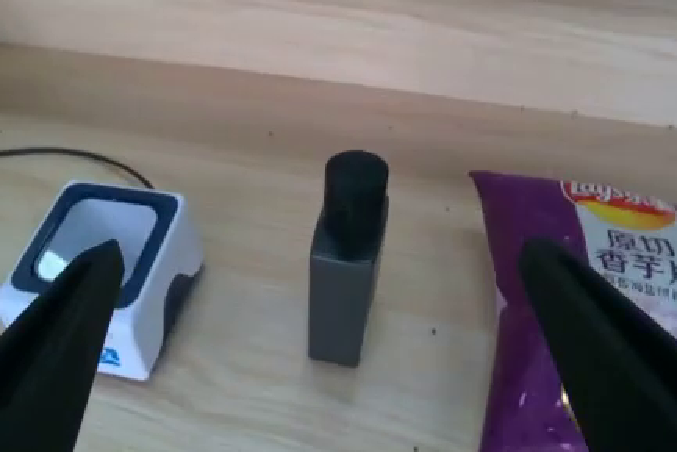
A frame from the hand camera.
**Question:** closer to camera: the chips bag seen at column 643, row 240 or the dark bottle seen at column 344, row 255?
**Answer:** the dark bottle

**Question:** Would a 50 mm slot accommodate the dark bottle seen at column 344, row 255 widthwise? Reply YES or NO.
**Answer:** YES

